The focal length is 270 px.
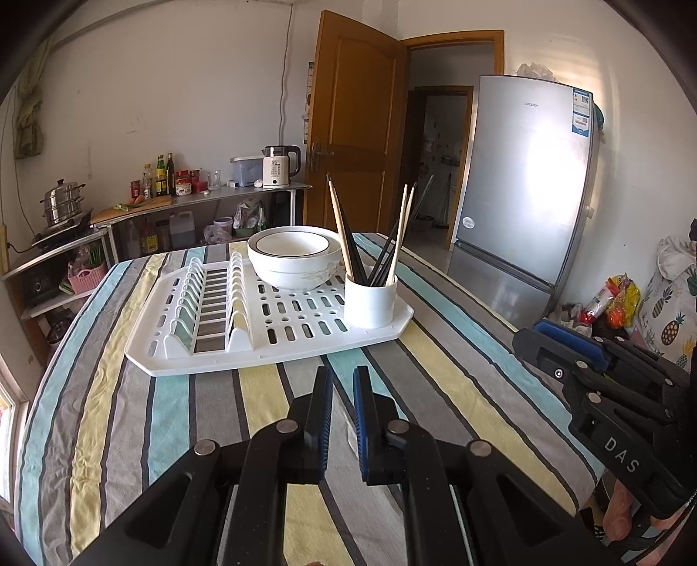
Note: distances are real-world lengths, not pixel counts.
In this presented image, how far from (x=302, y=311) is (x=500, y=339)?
1.004ft

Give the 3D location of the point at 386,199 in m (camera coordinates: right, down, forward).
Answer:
(0.315, -0.813, 1.934)

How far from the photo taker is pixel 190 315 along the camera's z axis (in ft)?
1.066

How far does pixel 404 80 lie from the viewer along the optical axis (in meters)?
1.435

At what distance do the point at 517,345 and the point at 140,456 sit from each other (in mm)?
311

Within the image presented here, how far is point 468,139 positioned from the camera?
2253mm

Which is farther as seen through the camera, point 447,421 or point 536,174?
point 536,174

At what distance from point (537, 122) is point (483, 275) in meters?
0.673

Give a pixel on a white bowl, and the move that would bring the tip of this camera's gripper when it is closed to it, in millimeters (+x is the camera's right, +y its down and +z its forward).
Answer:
[294,257], offset (-69, -100, 229)

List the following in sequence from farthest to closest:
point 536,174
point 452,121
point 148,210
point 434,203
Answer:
point 434,203
point 452,121
point 148,210
point 536,174

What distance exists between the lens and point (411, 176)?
3086 millimetres

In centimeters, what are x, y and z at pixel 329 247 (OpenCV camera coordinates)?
(-2.5, -9.1, 41.3)

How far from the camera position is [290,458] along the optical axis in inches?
2.77

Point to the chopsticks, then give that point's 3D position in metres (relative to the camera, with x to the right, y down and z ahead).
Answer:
(348, 242), at (0.005, -0.084, 0.357)

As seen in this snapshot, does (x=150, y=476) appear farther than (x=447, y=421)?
No

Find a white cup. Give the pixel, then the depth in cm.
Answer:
(371, 300), 32.7 cm

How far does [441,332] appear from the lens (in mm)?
372

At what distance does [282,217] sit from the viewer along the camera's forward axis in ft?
5.379

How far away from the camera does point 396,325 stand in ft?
1.164

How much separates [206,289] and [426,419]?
1.263ft
